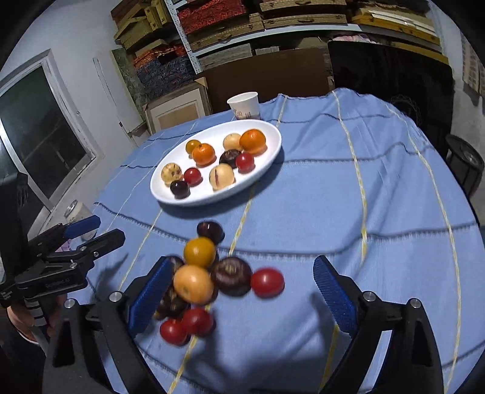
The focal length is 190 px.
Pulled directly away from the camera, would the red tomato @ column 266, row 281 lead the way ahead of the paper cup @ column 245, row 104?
no
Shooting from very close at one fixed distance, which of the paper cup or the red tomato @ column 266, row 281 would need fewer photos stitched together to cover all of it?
the red tomato
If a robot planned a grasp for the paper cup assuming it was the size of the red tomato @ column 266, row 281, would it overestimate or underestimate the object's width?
underestimate
